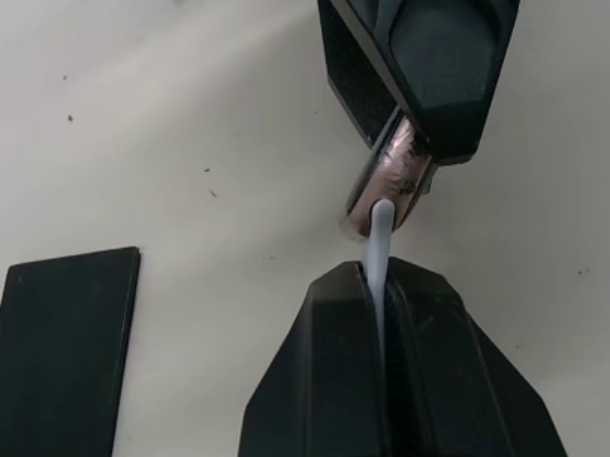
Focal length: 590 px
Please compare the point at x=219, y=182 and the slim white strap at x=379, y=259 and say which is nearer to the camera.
the slim white strap at x=379, y=259

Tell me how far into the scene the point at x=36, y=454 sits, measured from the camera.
about 18.8 cm

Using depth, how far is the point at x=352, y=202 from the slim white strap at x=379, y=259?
about 1.4 cm

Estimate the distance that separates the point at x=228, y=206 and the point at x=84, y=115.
about 9.6 cm

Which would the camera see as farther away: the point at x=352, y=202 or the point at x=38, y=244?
the point at x=38, y=244

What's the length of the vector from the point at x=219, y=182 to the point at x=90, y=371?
about 7.4 cm

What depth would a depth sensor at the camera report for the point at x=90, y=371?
about 19.1 cm

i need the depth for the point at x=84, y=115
about 25.0 cm

